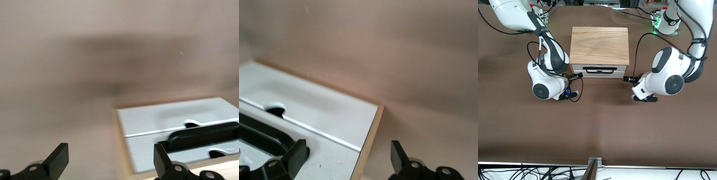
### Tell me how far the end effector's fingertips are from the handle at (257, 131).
5 inches

